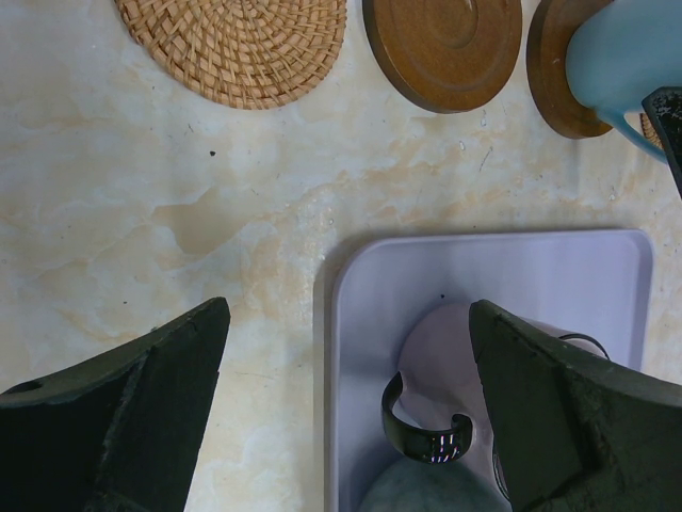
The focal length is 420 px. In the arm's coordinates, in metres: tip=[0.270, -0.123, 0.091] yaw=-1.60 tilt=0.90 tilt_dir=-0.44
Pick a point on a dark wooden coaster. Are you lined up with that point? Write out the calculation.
Dark wooden coaster: at (445, 52)
Spot straight below the gripper: (284, 283)
Gap right in the image ~ 0.093 m
Gap up in the image ~ 0.130 m
Image right, in the arm's axes = (cos(yaw), sin(yaw)) = (cos(-1.60), sin(-1.60)) = (-0.029, -1.000)
Image up, in the arm's axes = (-sin(yaw), cos(yaw)) = (1.000, -0.029)
Move = gap right * image right + gap up * image up = 0.093 * (-0.029, -1.000) + 0.130 * (1.000, -0.029) = (0.127, -0.097) m
Target = tip + move = (0.270, -0.123) + (0.127, -0.097) = (0.397, -0.220) m
Length of the move = sqrt(0.127**2 + (-0.097)**2) = 0.160 m
Lined up (within 0.02 m)? 0.160 >= 0.02, so no
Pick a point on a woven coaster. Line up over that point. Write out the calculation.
Woven coaster: at (247, 53)
Spot straight below the gripper: (284, 283)
Gap right in the image ~ -0.020 m
Gap up in the image ~ 0.110 m
Image right, in the arm's axes = (cos(yaw), sin(yaw)) = (cos(-1.60), sin(-1.60)) = (-0.029, -1.000)
Image up, in the arm's axes = (-sin(yaw), cos(yaw)) = (1.000, -0.029)
Move = gap right * image right + gap up * image up = -0.020 * (-0.029, -1.000) + 0.110 * (1.000, -0.029) = (0.111, 0.017) m
Target = tip + move = (0.270, -0.123) + (0.111, 0.017) = (0.381, -0.106) m
Length of the move = sqrt(0.111**2 + 0.017**2) = 0.112 m
Lined up to begin with (within 0.02 m)? 0.112 >= 0.02, so no
